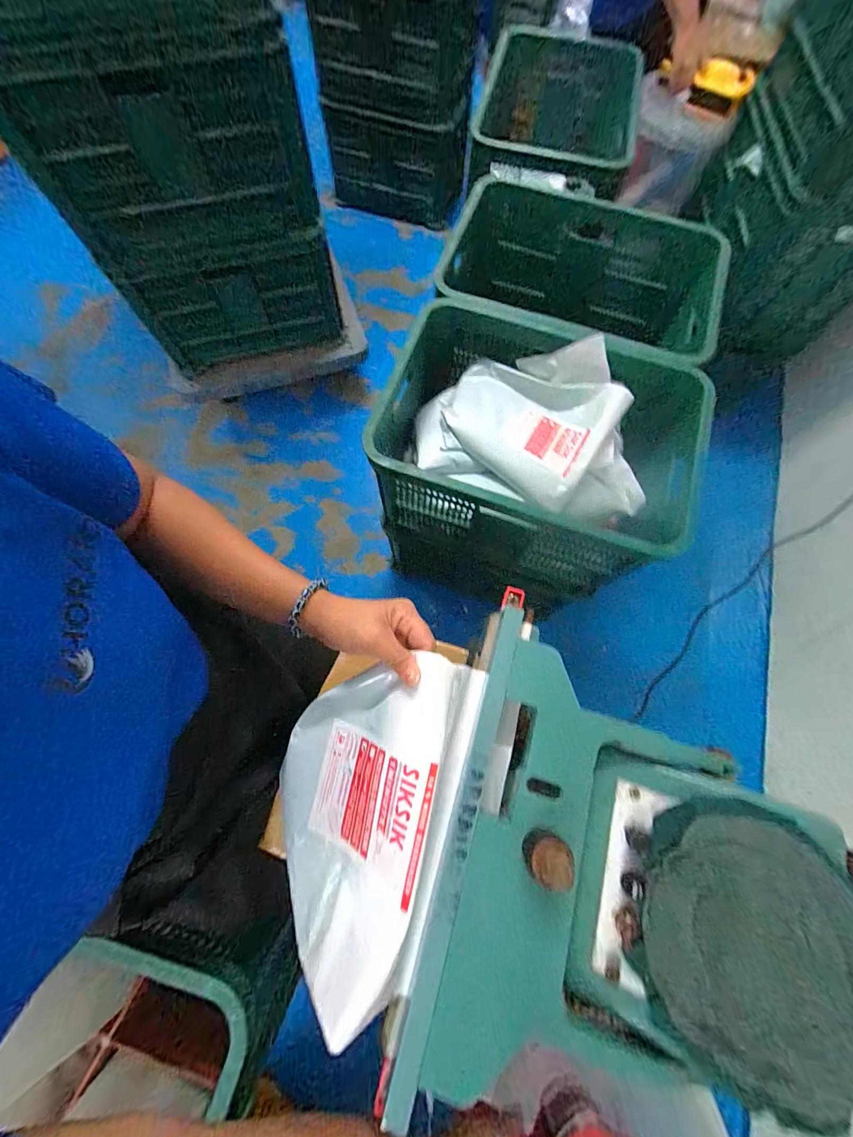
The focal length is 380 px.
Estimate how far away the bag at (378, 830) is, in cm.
34.7
